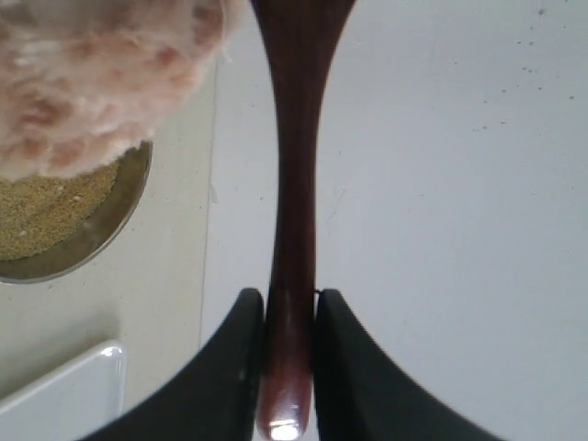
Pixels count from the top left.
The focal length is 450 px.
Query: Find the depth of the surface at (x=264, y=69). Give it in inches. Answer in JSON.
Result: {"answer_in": 17.5}
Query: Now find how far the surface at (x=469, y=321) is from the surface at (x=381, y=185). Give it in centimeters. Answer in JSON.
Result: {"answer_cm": 14.8}
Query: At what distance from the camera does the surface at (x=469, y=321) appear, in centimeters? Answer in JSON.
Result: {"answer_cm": 41.8}
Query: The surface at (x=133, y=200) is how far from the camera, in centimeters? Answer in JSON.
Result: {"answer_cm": 31.1}
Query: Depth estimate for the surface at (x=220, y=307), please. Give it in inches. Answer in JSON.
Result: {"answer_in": 22.0}
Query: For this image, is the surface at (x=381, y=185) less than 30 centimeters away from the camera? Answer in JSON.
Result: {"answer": false}
